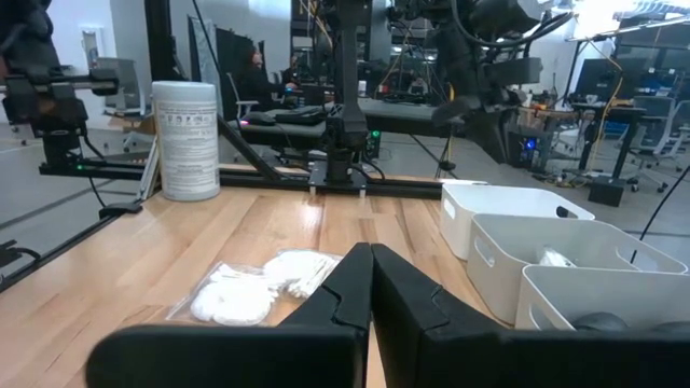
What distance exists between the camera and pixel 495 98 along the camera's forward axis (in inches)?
18.95

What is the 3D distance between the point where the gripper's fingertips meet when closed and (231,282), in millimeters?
305

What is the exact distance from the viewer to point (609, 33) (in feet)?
12.956

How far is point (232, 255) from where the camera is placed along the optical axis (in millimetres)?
464

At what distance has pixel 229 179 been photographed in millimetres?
726

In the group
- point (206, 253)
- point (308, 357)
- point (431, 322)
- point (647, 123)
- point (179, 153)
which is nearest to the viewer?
point (308, 357)

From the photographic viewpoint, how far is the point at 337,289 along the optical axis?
71mm

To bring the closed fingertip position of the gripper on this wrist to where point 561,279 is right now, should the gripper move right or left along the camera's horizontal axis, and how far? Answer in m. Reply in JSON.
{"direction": "right", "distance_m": 0.205}

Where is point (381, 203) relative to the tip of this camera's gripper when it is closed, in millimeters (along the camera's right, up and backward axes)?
(69, 1, -581)

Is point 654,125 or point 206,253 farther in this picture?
point 654,125

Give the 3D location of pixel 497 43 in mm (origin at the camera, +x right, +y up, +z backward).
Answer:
(209, 201, -459)

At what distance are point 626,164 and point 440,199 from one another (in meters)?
4.090

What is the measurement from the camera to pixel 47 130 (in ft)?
2.375

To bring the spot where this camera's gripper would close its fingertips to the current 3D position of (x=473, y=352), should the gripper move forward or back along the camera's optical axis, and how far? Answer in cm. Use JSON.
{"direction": "back", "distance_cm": 6.9}

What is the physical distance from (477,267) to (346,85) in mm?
447

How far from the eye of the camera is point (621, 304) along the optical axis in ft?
1.121

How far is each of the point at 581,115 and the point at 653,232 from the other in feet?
5.431

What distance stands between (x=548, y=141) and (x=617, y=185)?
0.872m

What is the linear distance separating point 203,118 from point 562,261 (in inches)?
23.74

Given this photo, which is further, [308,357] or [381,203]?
[381,203]

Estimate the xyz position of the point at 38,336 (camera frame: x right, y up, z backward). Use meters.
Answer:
(-0.271, -0.128, -0.308)

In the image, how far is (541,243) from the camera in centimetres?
47.2

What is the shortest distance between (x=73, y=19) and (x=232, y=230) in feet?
15.420

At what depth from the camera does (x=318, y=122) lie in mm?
1224

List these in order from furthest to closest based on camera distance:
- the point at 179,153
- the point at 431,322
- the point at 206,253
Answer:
the point at 179,153 > the point at 206,253 > the point at 431,322

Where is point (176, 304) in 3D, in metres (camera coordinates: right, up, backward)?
(-0.173, -0.116, -0.362)
